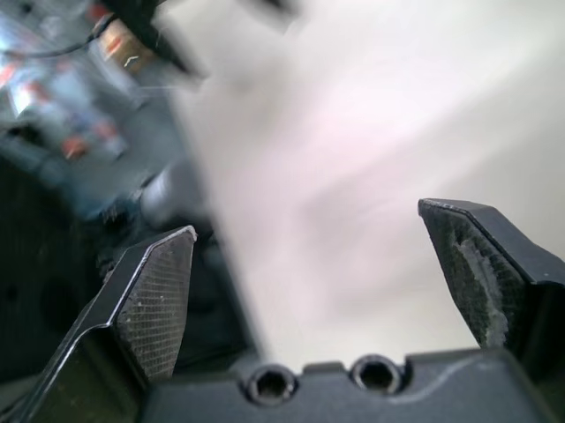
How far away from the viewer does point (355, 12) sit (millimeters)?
Approximately 247 millimeters

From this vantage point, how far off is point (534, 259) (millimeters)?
Approximately 63 millimeters

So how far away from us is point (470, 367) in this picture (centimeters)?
Approximately 5 centimeters

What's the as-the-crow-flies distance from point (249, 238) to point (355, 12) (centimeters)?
Approximately 18 centimeters

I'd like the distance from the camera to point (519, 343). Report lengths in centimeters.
Approximately 6 centimeters

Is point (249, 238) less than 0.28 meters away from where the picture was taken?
Yep

